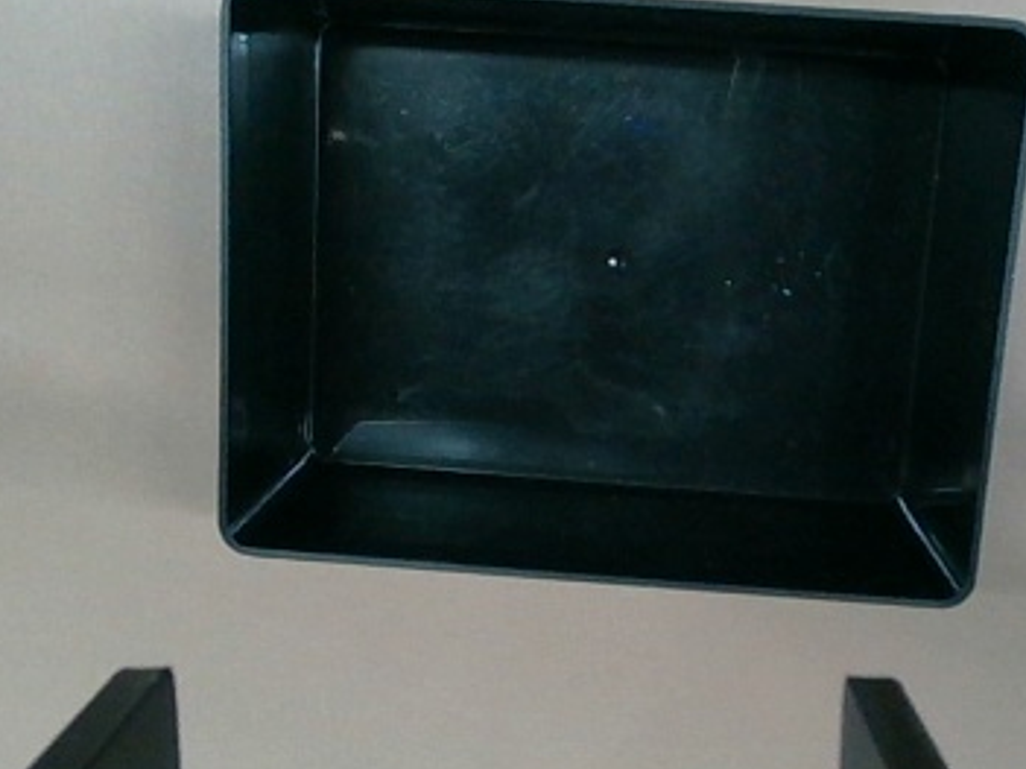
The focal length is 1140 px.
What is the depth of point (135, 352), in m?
0.583
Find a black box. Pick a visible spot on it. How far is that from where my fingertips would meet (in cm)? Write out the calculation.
Where the fingertips would meet: at (520, 706), depth ≈ 16.4 cm
Black box: at (624, 293), depth ≈ 56.5 cm
Ahead = object depth - fingertip depth = 56.5 - 16.4 = 40.1 cm
Right of the fingertips ≈ 2.5 cm
Down from the fingertips ≈ -6.0 cm
Straight-line distance = sqrt(ahead^2 + right^2 + down^2) = sqrt(40.1^2 + 2.5^2 + (-6.0)^2) = 40.6 cm
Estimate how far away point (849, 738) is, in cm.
14.2
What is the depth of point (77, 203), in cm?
57.2
